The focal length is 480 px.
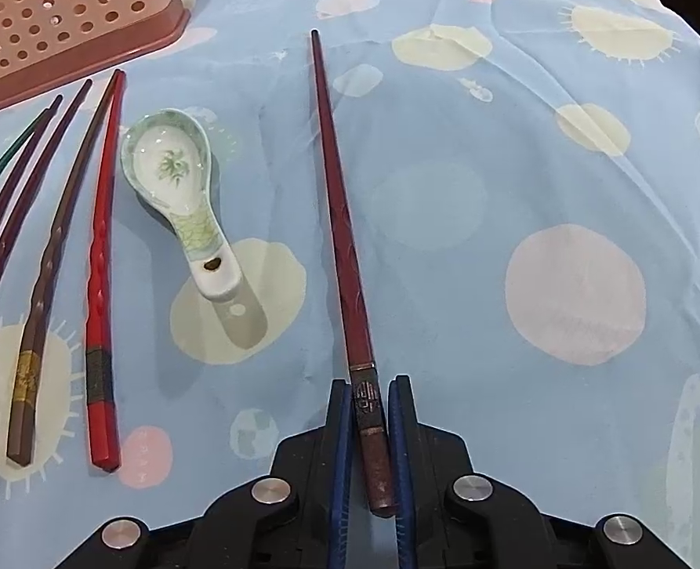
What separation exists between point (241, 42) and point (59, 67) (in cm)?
14.0

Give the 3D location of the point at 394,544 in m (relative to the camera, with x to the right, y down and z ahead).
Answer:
(0.010, 0.062, 0.104)

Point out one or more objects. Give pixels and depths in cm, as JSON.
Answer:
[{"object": "white ceramic spoon", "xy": [181, 188], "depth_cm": 18.0}, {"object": "dark red chopstick", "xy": [340, 219], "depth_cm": 16.3}]

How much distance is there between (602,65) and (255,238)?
0.611 ft

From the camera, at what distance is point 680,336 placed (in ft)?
0.396

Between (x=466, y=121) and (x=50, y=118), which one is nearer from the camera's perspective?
(x=466, y=121)

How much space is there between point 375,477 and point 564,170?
12.7 centimetres

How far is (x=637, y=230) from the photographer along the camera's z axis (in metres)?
0.144

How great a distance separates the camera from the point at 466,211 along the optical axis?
16.0cm

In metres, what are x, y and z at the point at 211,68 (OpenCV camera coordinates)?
(-0.078, -0.119, 0.244)

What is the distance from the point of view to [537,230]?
5.95 inches

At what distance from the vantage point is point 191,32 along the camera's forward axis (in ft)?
0.921

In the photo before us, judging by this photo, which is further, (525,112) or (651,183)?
(525,112)

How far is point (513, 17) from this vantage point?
0.236 metres

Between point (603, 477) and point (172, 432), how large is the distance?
11.8 centimetres

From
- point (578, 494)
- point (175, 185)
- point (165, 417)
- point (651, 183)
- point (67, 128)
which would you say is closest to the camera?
point (578, 494)

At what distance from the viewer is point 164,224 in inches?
7.01

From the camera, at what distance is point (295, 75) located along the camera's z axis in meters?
0.225
